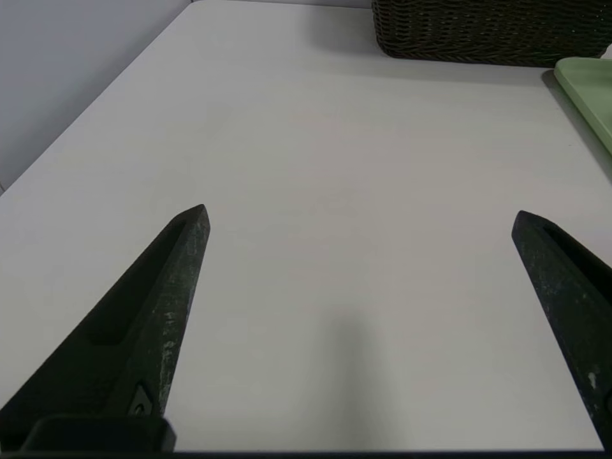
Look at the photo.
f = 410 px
> I'm wondering how far pixel (267, 197) is from pixel (143, 267). (Unit: meters) No need to be exact.
Roughly 0.18 metres.
> For this image, determine the depth of pixel (267, 197). (Unit: meters) No need to be exact.
Roughly 0.27 metres.
> Seen from the camera, which is farther off, pixel (498, 185) or pixel (315, 51)?
Pixel (315, 51).
> Is distance camera to pixel (515, 30) smaller than 0.6 metres? (yes/no)
Yes.
> Work out how far pixel (526, 123) is from the camera's viewpoint. (Unit: meters) No need to be exact.
Roughly 0.34 metres.
> Depth ordering question: pixel (13, 288) in front of pixel (143, 267) relative to the camera? (yes/no)
No.
